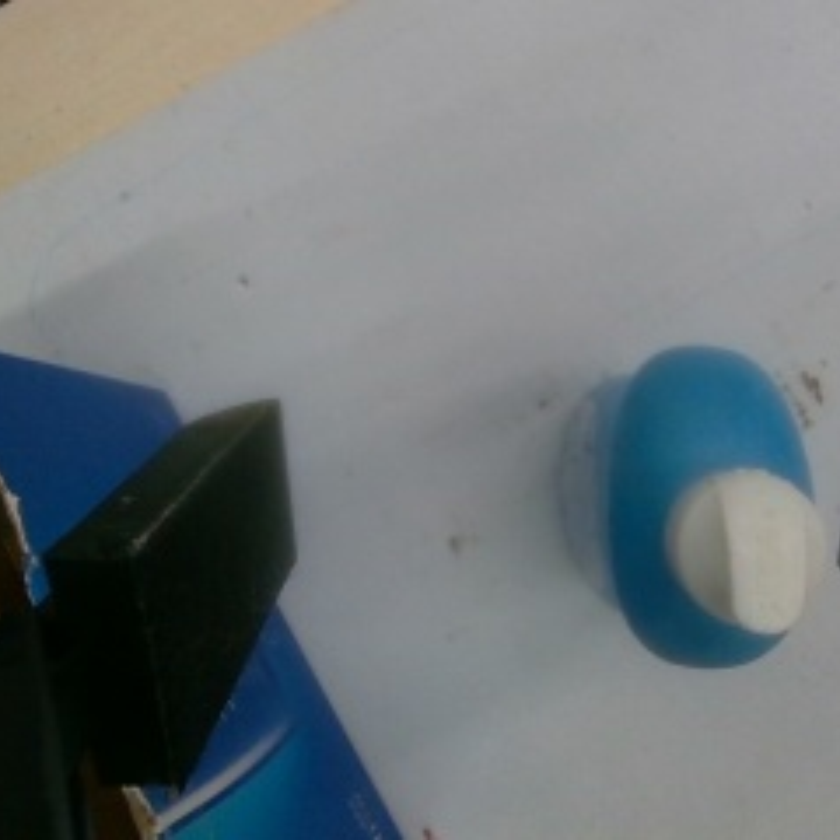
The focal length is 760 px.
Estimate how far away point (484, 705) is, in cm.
34.7
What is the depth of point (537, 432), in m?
0.351
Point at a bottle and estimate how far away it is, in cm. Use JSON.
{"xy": [687, 481], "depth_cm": 17.4}
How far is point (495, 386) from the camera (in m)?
0.351
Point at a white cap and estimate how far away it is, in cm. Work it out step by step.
Position in the image: (743, 519)
Edges: (673, 509), (814, 580)
Size in pixels = √((814 - 673)² + (580 - 509)²) = 158 px
Physical size ≈ 3.2 cm
Depth = focal length × physical size / size in pixels = 760 × 3.2 / 158 = 15.4 cm
